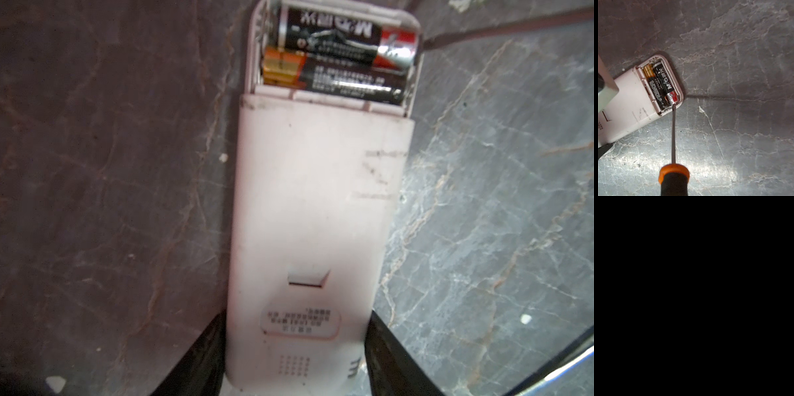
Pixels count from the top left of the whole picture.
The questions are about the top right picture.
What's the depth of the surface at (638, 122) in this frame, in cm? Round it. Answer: Somewhere near 17 centimeters.
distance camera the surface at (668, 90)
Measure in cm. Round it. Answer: 17 centimeters from the camera.
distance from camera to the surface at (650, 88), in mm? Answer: Somewhere near 168 millimeters.
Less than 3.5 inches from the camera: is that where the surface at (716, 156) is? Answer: no
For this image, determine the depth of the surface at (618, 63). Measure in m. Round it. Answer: Around 0.18 meters.
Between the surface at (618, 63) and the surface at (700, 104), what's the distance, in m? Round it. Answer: Close to 0.10 meters.
